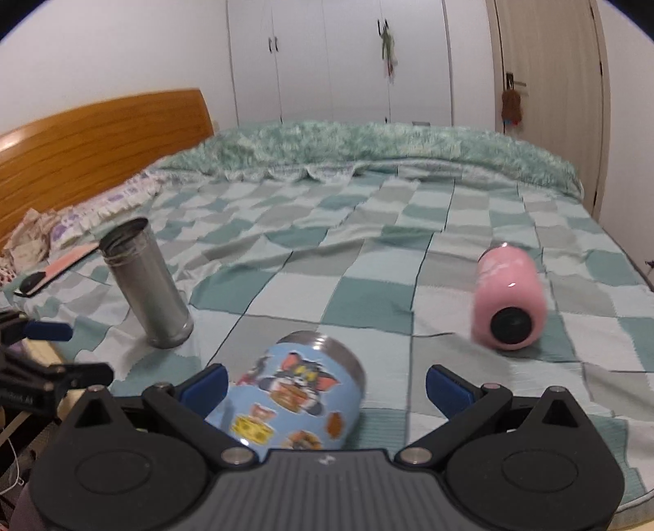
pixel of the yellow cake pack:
no yellow cake pack in this image
the spot at pixel (382, 325) distance to camera:
33 centimeters
distance camera to the blue cup:
17 centimeters
nearest to cam (the pink cup|the spot at pixel (235, 112)):
the pink cup
door position in the image:
(548, 82)
camera range to the steel cup:
27 centimeters
